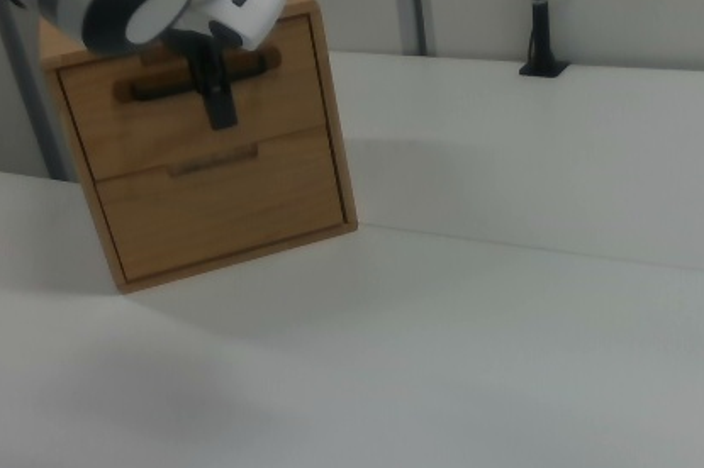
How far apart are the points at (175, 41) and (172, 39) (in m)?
0.004
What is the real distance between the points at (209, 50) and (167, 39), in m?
0.041
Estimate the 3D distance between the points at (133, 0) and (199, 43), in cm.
17.3
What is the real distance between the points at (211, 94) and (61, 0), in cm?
21.8
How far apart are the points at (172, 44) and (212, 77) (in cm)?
4.9
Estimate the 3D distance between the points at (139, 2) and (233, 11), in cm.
12.7
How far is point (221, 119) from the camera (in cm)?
103.2
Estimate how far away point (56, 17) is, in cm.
80.5
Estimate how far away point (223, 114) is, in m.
1.035
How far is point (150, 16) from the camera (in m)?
0.813
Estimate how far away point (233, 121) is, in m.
1.034
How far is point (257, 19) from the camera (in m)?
0.909
